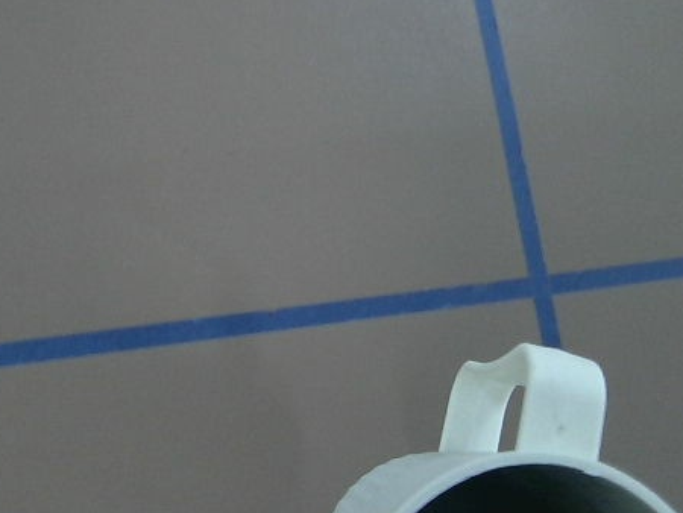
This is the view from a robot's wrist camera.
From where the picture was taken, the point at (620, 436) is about 34.4cm away.
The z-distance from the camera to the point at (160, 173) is 31.9cm.
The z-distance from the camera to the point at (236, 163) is 32.9cm.
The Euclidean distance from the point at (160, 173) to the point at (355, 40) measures 12.1cm.
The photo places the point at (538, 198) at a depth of 36.2cm.
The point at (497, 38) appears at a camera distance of 37.8cm.
